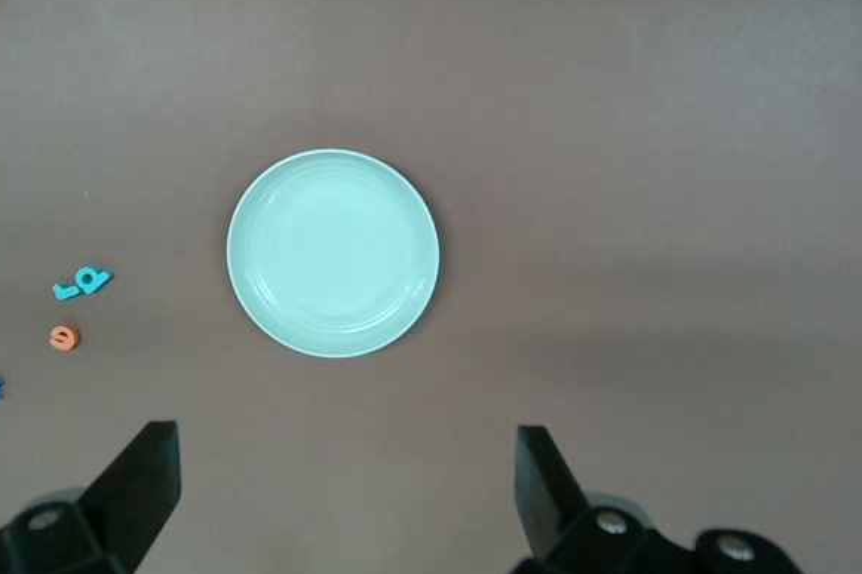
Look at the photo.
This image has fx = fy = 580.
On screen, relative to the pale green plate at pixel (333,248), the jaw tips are lower.
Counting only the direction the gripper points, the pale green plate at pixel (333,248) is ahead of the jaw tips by 390 mm.
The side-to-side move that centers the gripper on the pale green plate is 41 mm left.
